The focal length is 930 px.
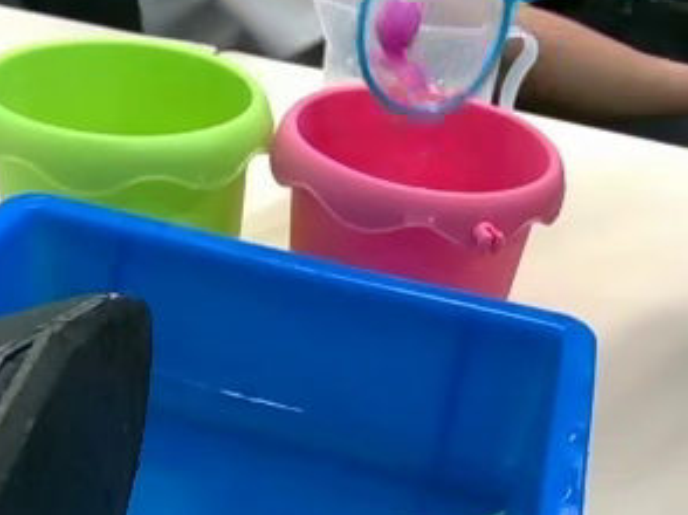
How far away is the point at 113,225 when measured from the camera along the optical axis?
12.40 inches

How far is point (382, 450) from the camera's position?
30.5 centimetres

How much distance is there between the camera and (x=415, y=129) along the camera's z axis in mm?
415

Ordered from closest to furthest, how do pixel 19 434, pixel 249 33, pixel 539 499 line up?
1. pixel 19 434
2. pixel 539 499
3. pixel 249 33

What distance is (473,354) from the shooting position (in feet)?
0.951

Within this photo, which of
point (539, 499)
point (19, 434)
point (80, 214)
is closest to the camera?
point (19, 434)

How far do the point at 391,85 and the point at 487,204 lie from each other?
9.0 cm

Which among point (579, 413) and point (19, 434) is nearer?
point (19, 434)

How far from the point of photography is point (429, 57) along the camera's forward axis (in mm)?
406

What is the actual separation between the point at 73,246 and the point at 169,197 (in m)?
0.047

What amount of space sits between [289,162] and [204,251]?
5.9cm

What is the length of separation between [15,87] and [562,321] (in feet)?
0.822

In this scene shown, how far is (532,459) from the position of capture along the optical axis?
0.842ft

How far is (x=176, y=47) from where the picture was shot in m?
0.441

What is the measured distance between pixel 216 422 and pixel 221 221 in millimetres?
86

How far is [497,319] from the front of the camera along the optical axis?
11.23 inches

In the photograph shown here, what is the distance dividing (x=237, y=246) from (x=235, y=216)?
0.069 metres

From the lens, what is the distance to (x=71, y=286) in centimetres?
32.2

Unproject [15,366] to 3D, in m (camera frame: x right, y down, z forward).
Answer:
(-0.025, 0.008, 0.072)

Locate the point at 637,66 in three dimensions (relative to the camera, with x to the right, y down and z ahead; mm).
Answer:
(279, -181, 887)

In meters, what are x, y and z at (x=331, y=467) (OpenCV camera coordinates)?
(-0.005, 0.072, 0.312)

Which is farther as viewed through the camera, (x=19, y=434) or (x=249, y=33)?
(x=249, y=33)
